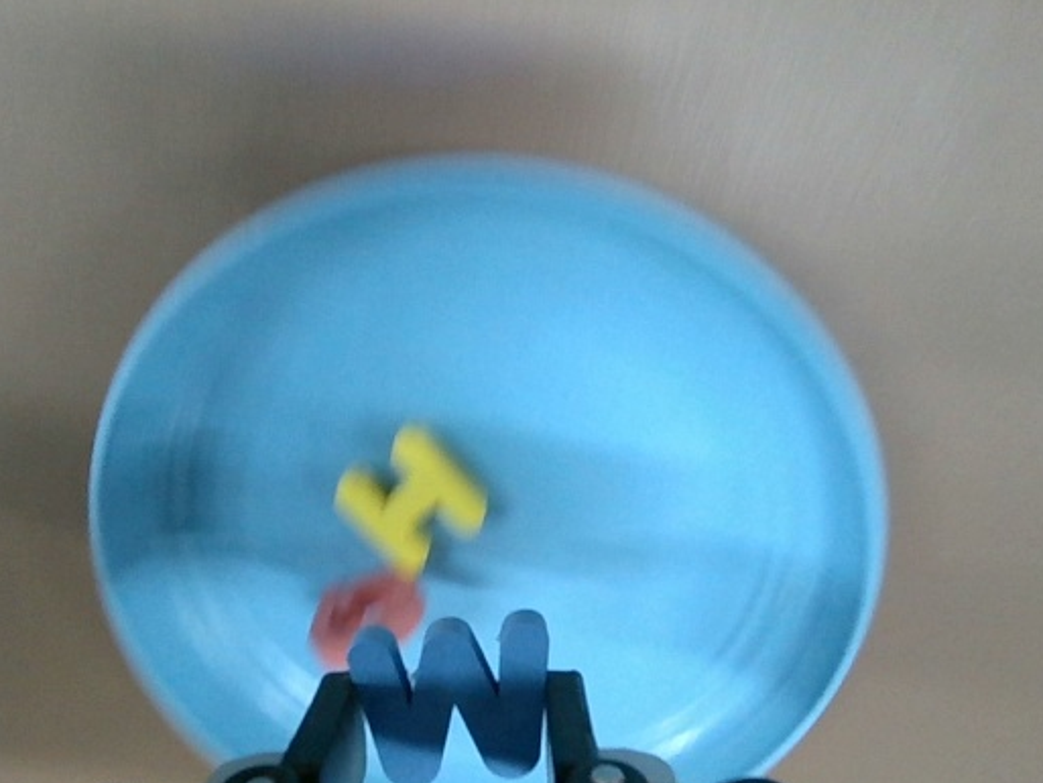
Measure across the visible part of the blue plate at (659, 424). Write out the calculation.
True size ≈ 18.6 cm
Edges: (99, 437), (883, 500)
Size in the image = √((883 − 99)² + (500 − 437)²) = 787 px
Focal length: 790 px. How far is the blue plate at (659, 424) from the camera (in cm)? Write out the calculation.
Depth = focal length × true size ÷ size in the image = 790 × 18.6 ÷ 787 = 18.7 cm
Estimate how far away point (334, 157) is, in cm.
18.5
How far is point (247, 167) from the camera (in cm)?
18.7
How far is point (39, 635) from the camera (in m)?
0.24
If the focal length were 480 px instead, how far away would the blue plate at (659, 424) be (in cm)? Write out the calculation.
Depth = focal length × true size ÷ size in the image = 480 × 18.6 ÷ 787 = 11.3 cm
